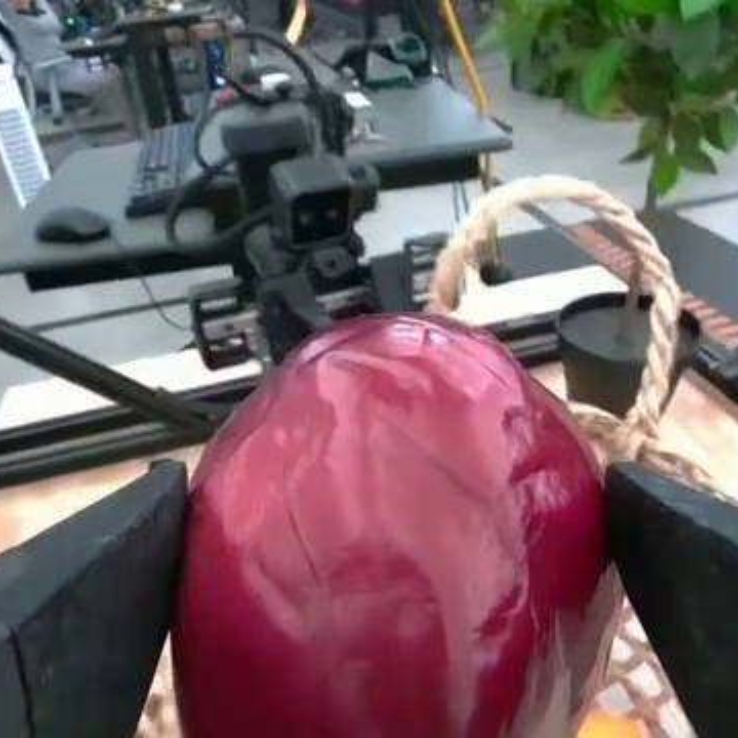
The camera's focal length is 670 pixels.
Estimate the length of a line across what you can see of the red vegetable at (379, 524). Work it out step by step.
Physical size ≈ 6.2 cm
Edge pixels: (189, 524), (605, 524)
Size in the image = 605 − 189 = 416 px
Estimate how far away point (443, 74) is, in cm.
125.4
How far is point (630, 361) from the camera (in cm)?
53.9
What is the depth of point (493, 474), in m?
0.09
